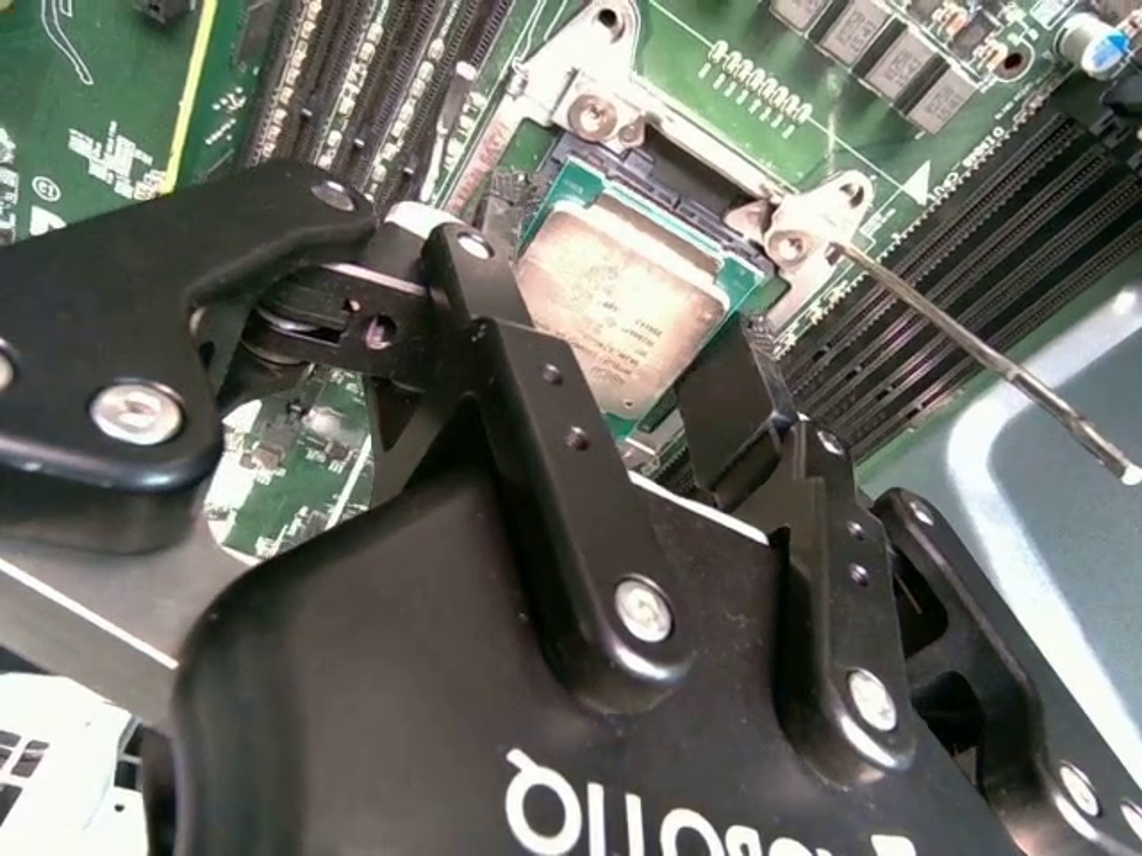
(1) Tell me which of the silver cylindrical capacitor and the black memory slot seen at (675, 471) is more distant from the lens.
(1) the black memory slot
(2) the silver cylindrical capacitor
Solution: 1
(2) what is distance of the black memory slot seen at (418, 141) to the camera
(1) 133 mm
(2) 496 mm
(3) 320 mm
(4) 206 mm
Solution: 1
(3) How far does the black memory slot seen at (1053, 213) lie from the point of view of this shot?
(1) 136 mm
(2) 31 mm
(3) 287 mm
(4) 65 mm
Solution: 1
